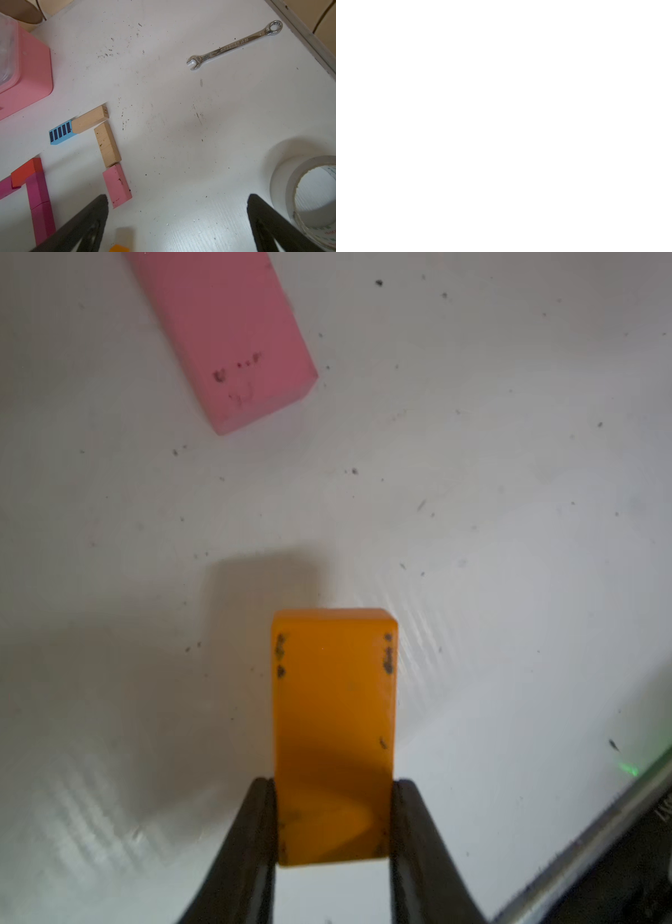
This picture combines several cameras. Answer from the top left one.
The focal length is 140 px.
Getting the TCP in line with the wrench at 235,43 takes 11.3 centimetres to the right and 9.5 centimetres up.
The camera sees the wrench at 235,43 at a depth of 27.0 centimetres.
